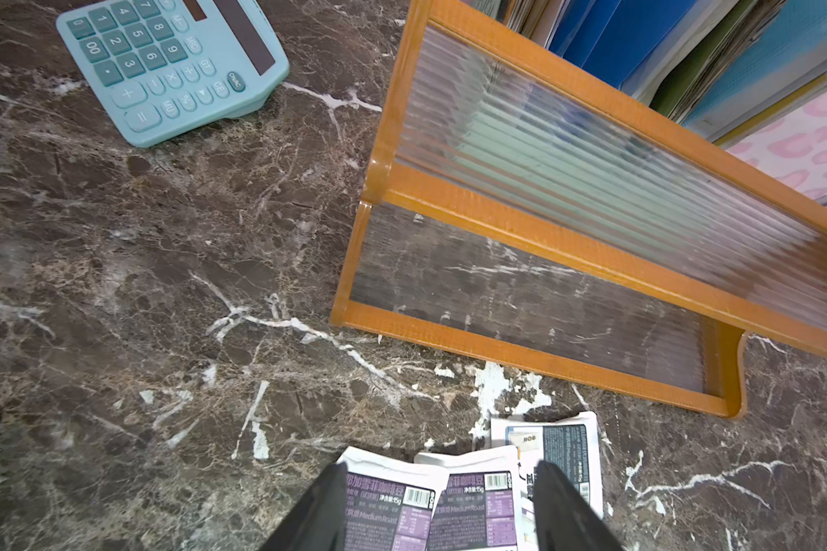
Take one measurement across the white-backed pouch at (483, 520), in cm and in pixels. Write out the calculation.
True size ≈ 8.1 cm
Edge pixels: (431, 524), (521, 518)
Size in pixels = √((521 - 431)² + (524 - 518)²) = 90 px
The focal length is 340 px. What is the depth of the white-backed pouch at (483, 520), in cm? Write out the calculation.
Distance = focal length · true size / size in pixels = 340 · 8.1 / 90 = 30.6 cm
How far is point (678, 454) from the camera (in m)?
0.400
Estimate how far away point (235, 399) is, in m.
0.261
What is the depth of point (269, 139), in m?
0.317
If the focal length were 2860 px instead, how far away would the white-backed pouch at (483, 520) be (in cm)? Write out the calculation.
Distance = focal length · true size / size in pixels = 2860 · 8.1 / 90 = 257.4 cm
